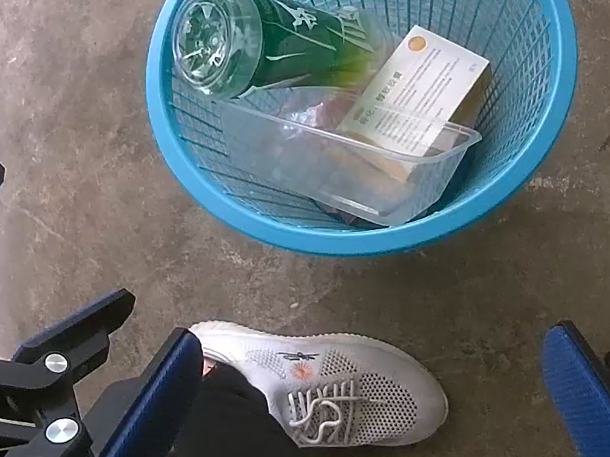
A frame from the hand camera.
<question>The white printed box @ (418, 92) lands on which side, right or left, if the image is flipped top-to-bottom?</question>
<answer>Right.</answer>
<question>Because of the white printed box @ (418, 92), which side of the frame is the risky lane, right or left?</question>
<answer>Right.</answer>
